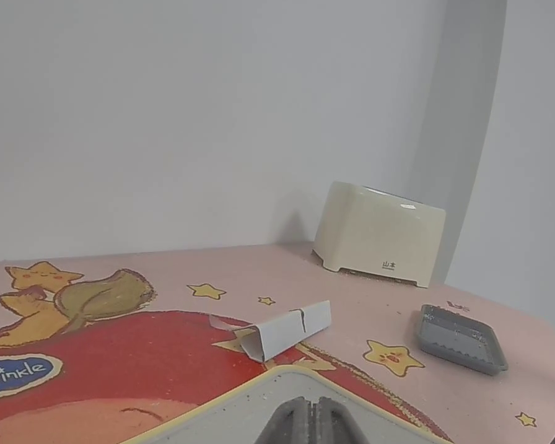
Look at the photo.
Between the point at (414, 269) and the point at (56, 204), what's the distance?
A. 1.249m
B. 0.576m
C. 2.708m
B.
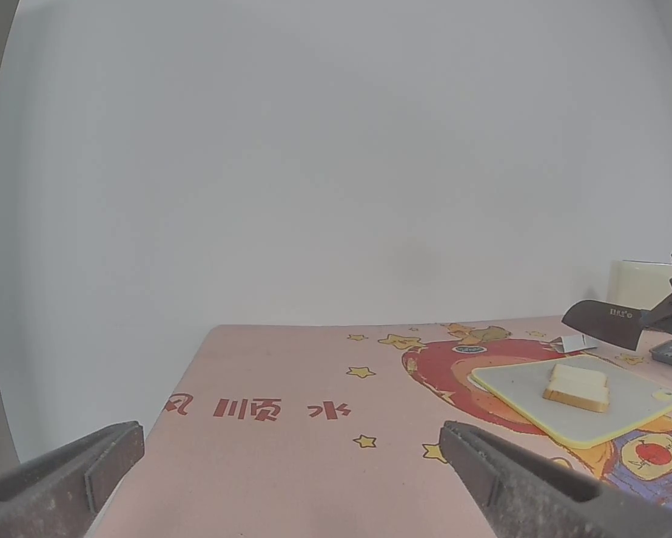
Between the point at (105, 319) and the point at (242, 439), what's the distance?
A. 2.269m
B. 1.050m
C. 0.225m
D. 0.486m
D.
